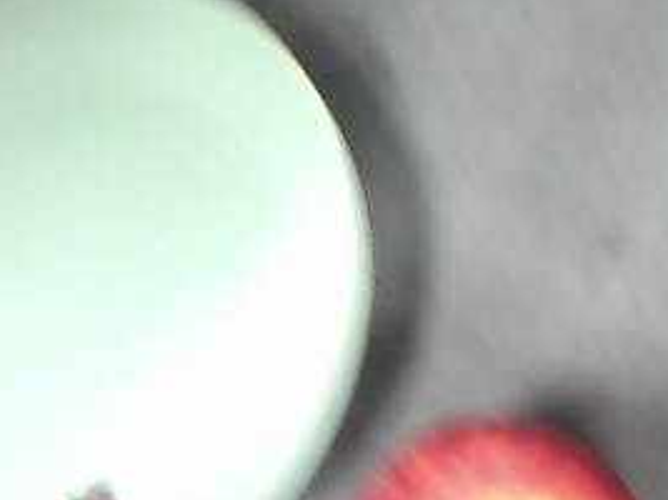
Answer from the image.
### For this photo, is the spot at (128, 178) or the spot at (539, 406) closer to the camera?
The spot at (539, 406).

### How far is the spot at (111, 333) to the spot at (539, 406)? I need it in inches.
~4.8 inches.

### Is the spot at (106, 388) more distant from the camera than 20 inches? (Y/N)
N.

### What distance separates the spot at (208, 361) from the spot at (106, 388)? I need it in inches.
~1.2 inches.

